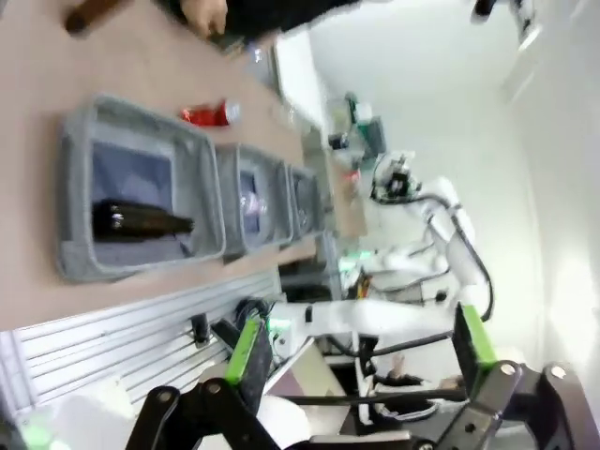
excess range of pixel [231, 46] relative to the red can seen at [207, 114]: 23.3 centimetres.
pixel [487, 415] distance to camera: 7.4 centimetres.
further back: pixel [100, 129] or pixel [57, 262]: Pixel [100, 129].
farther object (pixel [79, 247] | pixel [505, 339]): Pixel [505, 339].
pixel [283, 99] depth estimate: 135.0 centimetres.
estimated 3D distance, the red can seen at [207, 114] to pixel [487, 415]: 63.9 centimetres.
